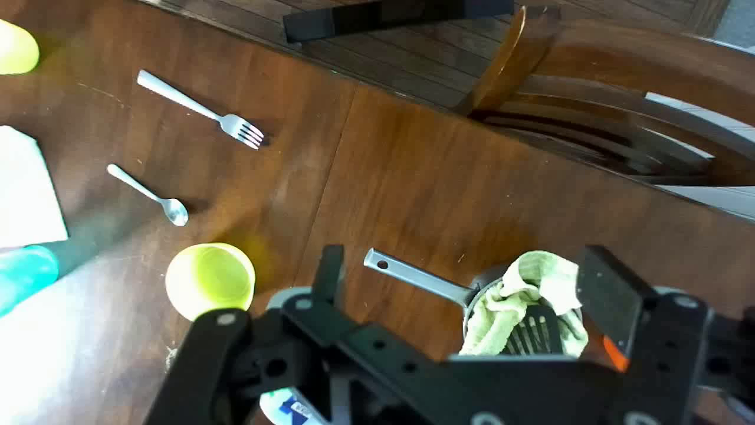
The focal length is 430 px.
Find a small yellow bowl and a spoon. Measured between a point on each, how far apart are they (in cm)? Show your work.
Small yellow bowl: pixel (210, 269), depth ≈ 62.1 cm
Spoon: pixel (174, 208), depth ≈ 62.3 cm
Difference across the image ≈ 10.2 cm
Depth difference = 62.3 − 62.1 = 0.2 cm
Straight-line distance = √(difference across the image² + depth difference²) = √(10.2² + 0.2²) = 10.2 cm
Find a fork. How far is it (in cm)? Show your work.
Pixel: (234, 124)
Opposite edges: (139, 72), (261, 141)
Size in pixels = √((261 − 139)² + (141 − 72)²) = 140 px
Physical size ≈ 18.5 cm
Distance = focal length × physical size / size in pixels = 430 × 18.5 / 140 = 56.8 cm
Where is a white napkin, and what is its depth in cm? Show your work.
Pixel: (32, 225)
Opposite edges: (34, 140), (34, 243)
Size in pixels = 243 − 140 = 103 px
Physical size ≈ 15.2 cm
Distance = focal length × physical size / size in pixels = 430 × 15.2 / 103 = 63.5 cm
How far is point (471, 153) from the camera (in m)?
0.587
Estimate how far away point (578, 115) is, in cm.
59.0
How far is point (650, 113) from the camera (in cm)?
53.3
